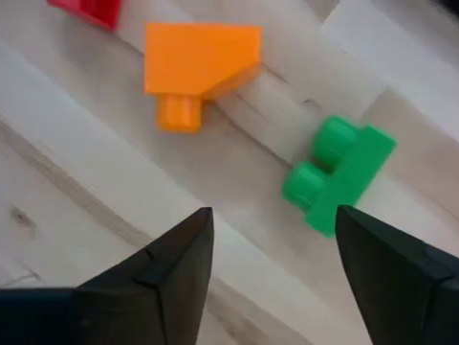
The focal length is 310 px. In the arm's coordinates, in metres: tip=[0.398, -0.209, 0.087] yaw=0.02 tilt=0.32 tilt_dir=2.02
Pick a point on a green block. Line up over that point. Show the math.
Green block: pixel (326, 185)
Where the gripper would land: (287, 193)
Gap right in the picture ≈ 0.021 m
Gap up in the picture ≈ 0.006 m
Picture right, in the arm's axes = (cos(yaw), sin(yaw)) = (cos(0.02), sin(0.02)) = (1.000, 0.020)
Picture up, in the arm's axes = (-sin(yaw), cos(yaw)) = (-0.020, 1.000)
Move = gap right * picture right + gap up * picture up = 0.021 * (1.000, 0.020) + 0.006 * (-0.020, 1.000) = (0.021, 0.006) m
New position = tip + move = (0.398, -0.209) + (0.021, 0.006) = (0.419, -0.203) m
Length of the move = sqrt(0.021^2 + 0.006^2) = 0.022 m
Lined up before the move (within 0.02 m)? 0.022 >= 0.02, so no
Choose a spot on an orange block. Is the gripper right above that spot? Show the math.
Orange block: pixel (203, 57)
Where the gripper would land: (287, 193)
Gap right in the picture ≈ -0.046 m
Gap up in the picture ≈ 0.075 m
Picture right, in the arm's axes = (cos(yaw), sin(yaw)) = (cos(0.02), sin(0.02)) = (1.000, 0.020)
Picture up, in the arm's axes = (-sin(yaw), cos(yaw)) = (-0.020, 1.000)
Move = gap right * picture right + gap up * picture up = -0.046 * (1.000, 0.020) + 0.075 * (-0.020, 1.000) = (-0.048, 0.074) m
New position = tip + move = (0.398, -0.209) + (-0.048, 0.074) = (0.350, -0.135) m
Length of the move = sqrt((-0.048)^2 + 0.074^2) = 0.088 m
Lined up (within 0.02 m)? 0.088 >= 0.02, so no
